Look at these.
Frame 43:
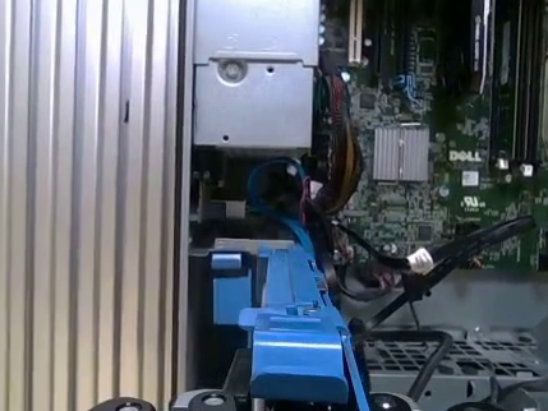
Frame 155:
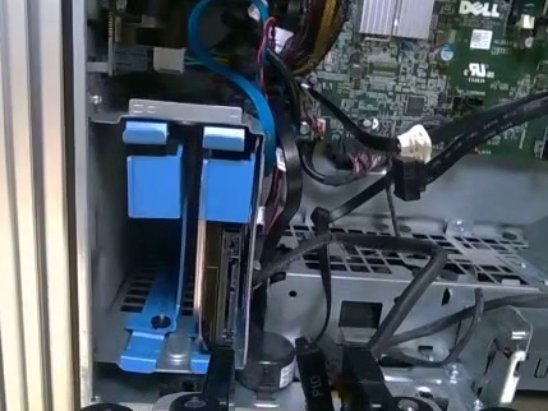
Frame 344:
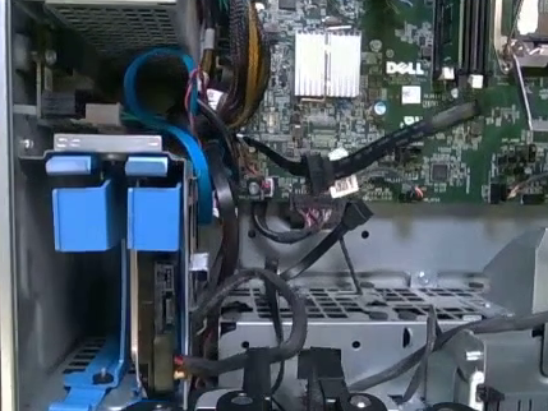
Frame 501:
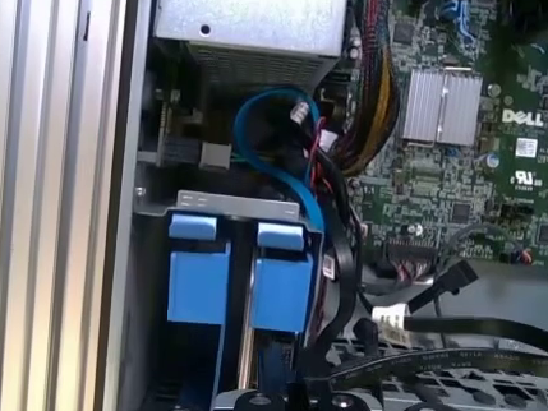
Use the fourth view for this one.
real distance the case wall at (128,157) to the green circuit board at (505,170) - 25 cm
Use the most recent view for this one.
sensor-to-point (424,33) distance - 31 cm
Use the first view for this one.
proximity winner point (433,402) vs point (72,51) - Point (433,402)
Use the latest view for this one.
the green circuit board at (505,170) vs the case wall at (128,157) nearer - The case wall
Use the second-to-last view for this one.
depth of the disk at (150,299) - 21 cm
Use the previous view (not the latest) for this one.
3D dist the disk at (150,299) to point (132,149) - 6 cm
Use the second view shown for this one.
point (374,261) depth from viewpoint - 31 cm
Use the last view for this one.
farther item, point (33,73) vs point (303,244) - Point (33,73)
